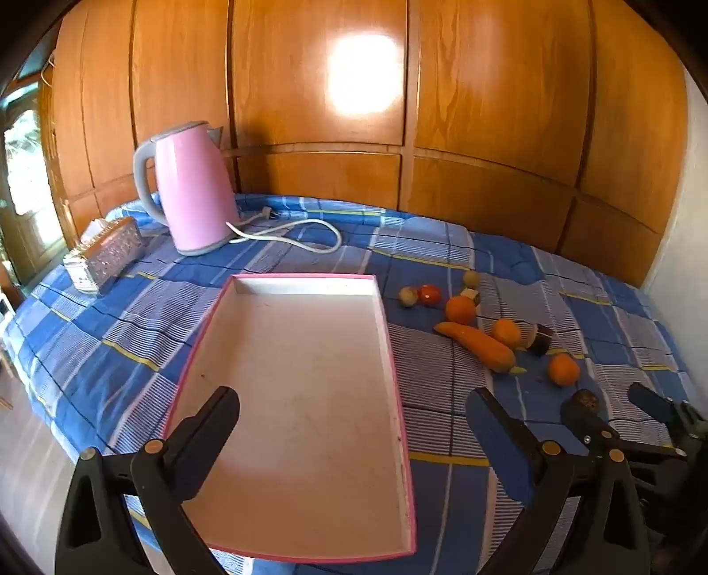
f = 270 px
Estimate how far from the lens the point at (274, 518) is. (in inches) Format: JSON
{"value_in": 5.8}
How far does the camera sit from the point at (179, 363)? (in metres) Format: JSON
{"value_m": 0.252}
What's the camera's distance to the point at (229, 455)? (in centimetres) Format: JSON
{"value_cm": 18.3}
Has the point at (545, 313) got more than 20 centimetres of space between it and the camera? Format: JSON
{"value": true}
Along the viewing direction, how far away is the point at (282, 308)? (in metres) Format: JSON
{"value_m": 0.324}
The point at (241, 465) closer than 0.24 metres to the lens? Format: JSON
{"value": true}
